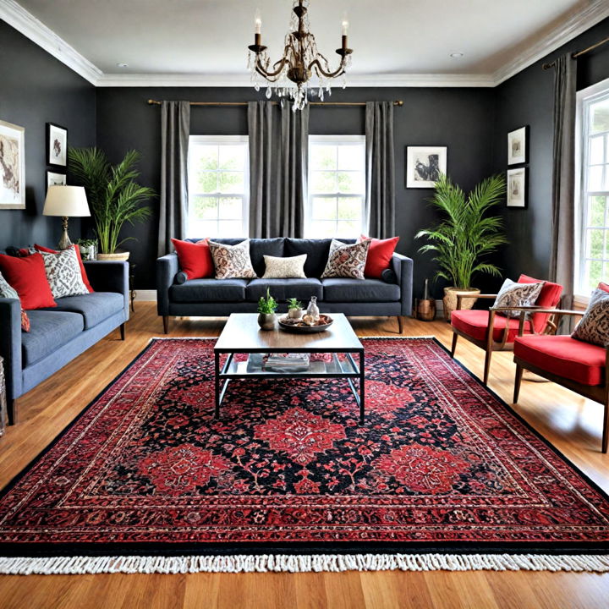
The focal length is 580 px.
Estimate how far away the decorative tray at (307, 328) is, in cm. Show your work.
Opposite edges: (277, 322), (333, 322)
Physical span ≈ 36.0 cm
Apparent span = 333 − 277 = 56 px
Depth = focal length × physical span / apparent span = 580 × 36.0 / 56 = 372.9 cm
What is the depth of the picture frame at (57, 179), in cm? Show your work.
Opposite edges: (46, 179), (66, 179)
Physical span ≈ 20.8 cm
Apparent span = 66 − 46 = 20 px
Depth = focal length × physical span / apparent span = 580 × 20.8 / 20 = 603.2 cm
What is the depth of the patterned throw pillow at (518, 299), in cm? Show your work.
Opposite edges: (493, 306), (543, 281)
Physical span ≈ 40.6 cm
Apparent span = √((543 − 493)² + (306 − 281)²) = 56 px
Depth = focal length × physical span / apparent span = 580 × 40.6 / 56 = 420.5 cm
